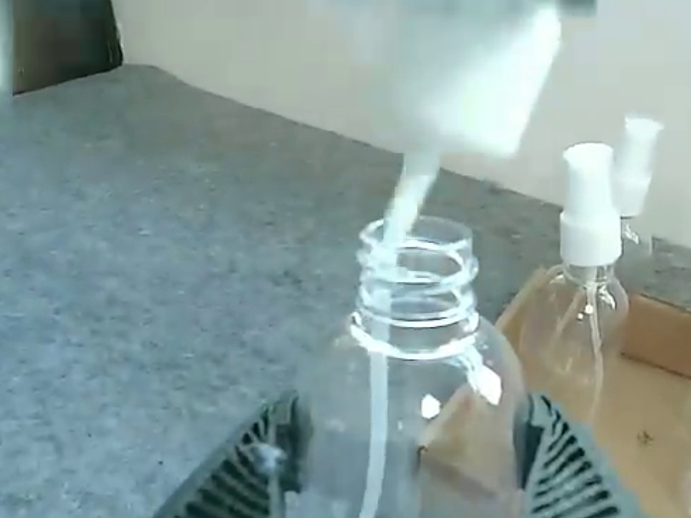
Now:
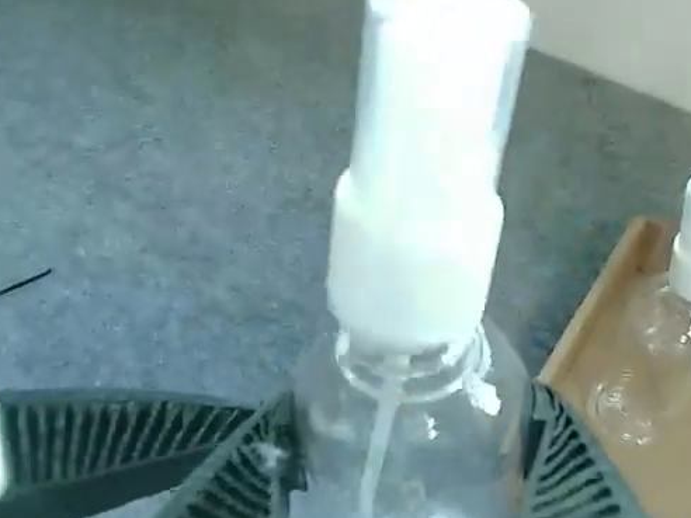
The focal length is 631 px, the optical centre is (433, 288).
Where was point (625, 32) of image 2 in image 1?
[522, 150]
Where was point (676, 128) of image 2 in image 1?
hidden
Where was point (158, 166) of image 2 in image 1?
[83, 246]
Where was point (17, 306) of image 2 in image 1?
out of view
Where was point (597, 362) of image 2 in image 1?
hidden
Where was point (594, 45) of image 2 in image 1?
[497, 162]
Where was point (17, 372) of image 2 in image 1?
out of view
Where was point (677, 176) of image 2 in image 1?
hidden
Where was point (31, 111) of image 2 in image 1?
out of view
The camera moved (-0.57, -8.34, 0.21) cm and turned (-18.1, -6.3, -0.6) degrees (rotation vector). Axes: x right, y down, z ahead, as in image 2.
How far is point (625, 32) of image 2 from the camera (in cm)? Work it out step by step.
Match in image 1: (522, 150)
Lens distortion: small
Corrected for the turn = (522, 150) rotated by (18.1, 6.3, 0.6) degrees = (615, -88)
Disparity in y = -88 − 32 = -120 px
Pixels from centre = -88 − 288 = -376 px
Depth = (focal length × move down − pixels from centre × move ahead) ÷ disparity = (631 × (-8.34) − (-376) × 0.21) ÷ (-120) = (-5262.54 − (-78.96)) ÷ (-120) = -5183.58 ÷ (-120) = 43.2 cm
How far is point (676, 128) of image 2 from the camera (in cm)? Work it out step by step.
Match in image 1: hidden, so can't triangulate
Depth ≈ 41.6 cm
